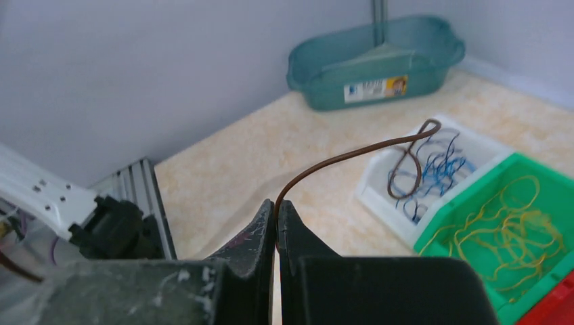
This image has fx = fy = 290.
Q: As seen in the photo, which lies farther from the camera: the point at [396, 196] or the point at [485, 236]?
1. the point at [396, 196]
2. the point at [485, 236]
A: 1
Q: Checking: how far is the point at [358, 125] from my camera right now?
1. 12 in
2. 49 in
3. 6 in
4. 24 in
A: 4
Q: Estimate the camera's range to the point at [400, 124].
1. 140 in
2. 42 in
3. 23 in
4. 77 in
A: 3
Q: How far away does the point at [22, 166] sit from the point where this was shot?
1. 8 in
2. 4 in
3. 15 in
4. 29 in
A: 3
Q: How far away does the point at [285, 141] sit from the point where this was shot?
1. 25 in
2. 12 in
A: 1
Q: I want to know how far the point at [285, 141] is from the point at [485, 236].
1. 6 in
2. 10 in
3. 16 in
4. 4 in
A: 3
